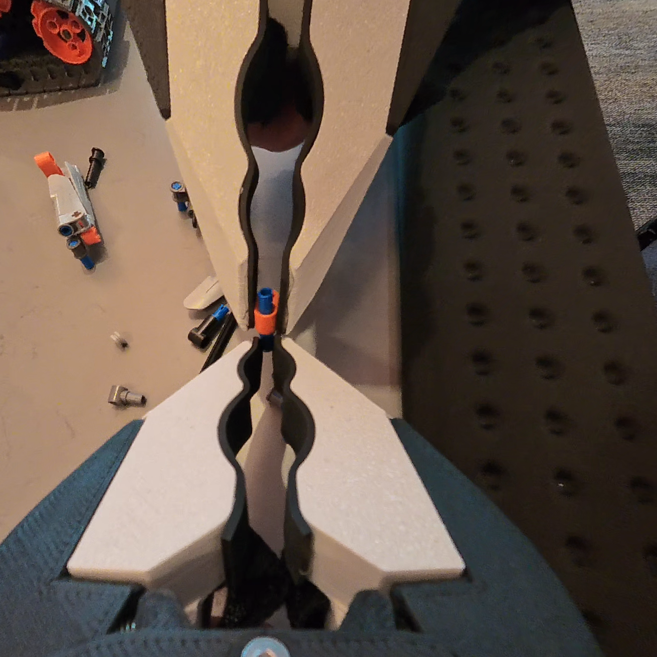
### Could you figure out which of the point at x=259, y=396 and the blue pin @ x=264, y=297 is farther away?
the point at x=259, y=396

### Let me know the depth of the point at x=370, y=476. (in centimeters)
7.8 centimeters

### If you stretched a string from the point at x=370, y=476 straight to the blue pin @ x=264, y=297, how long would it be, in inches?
2.7 inches

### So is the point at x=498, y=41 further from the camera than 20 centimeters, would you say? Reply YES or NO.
YES

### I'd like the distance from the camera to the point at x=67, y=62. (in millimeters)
275 millimeters

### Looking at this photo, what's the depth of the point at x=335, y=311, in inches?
7.9 inches

